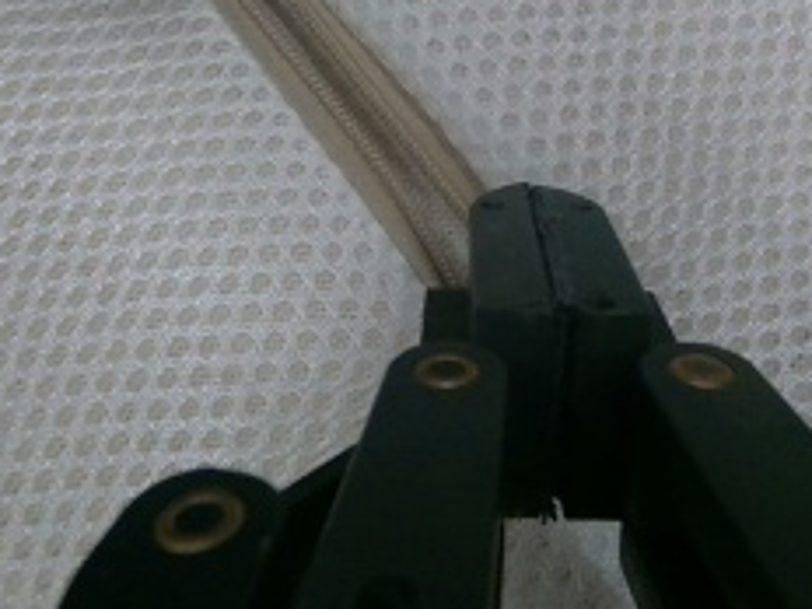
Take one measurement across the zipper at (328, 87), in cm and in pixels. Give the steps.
Real size ≈ 1.4 cm
Opposite edges: (299, 111), (374, 53)
Size in the image = √((374 − 299)² + (111 − 53)²) = 95 px
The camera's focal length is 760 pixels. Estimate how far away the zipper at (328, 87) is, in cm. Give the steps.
Distance = focal length × real size / size in the image = 760 × 1.4 / 95 = 11.2 cm
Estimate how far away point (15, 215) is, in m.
0.12
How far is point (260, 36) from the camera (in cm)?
13.1
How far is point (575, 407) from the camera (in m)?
0.07
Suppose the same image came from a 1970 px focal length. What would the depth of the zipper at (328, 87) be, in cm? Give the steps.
Distance = focal length × real size / size in the image = 1970 × 1.4 / 95 = 29.0 cm
